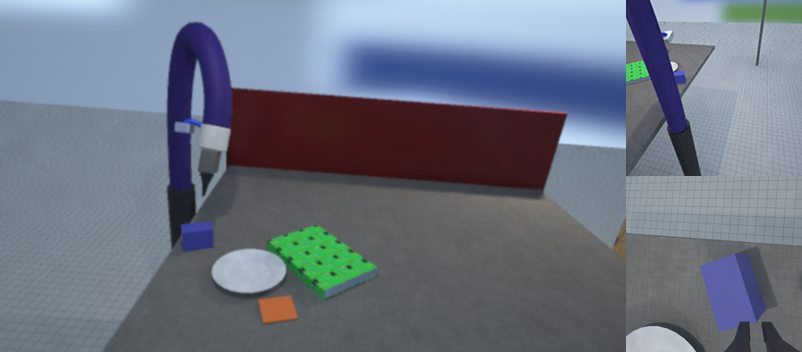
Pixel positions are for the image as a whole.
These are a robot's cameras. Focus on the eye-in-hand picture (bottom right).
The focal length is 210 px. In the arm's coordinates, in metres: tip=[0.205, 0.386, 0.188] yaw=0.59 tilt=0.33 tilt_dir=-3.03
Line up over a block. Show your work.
Block: at (733, 291)
Spot straight below the gripper: (777, 294)
Error right in the image ≈ -0.041 m
Error up in the image ≈ 0.011 m
Image right, in the arm's axes = (cos(yaw), sin(yaw)) = (cos(0.59), sin(0.59)) = (0.831, 0.556)
Image up, in the arm's axes = (-sin(yaw), cos(yaw)) = (-0.556, 0.831)
Move = error right * image right + error up * image up = -0.041 * (0.831, 0.556) + 0.011 * (-0.556, 0.831) = (-0.040, -0.014) m
Target = tip + move = (0.205, 0.386) + (-0.040, -0.014) = (0.165, 0.372) m
Length of the move = sqrt((-0.040)^2 + (-0.014)^2) = 0.042 m
Lined up to begin with (within 0.02 m)? 0.042 >= 0.02, so no
